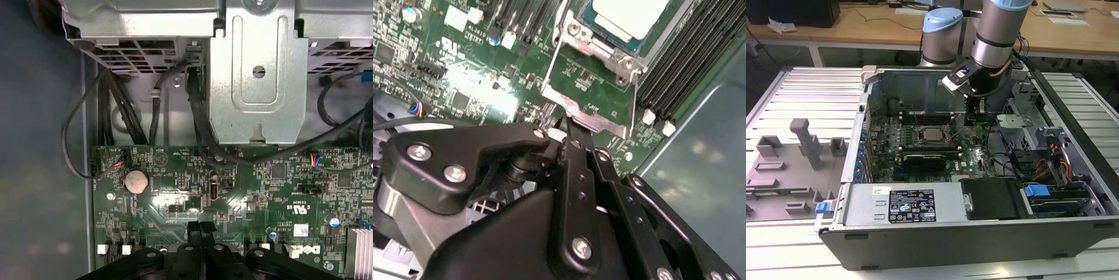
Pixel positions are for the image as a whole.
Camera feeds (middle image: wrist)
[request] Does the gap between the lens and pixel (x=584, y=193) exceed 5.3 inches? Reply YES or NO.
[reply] NO.
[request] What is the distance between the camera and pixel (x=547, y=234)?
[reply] 7.0 centimeters.
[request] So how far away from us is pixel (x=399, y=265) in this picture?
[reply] 15.4 centimeters.
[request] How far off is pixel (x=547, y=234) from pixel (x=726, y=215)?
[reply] 12.3 centimeters.
